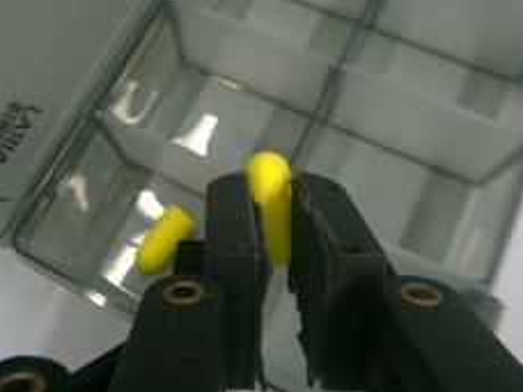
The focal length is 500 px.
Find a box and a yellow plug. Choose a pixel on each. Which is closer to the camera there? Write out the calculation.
Box: pixel (432, 58), depth: about 20.4 cm
Yellow plug: pixel (269, 198), depth: about 9.1 cm
Depths: 9.1 < 20.4
Closer: yellow plug
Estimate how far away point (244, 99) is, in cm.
20.2
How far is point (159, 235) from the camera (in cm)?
17.5
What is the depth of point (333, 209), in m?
0.086
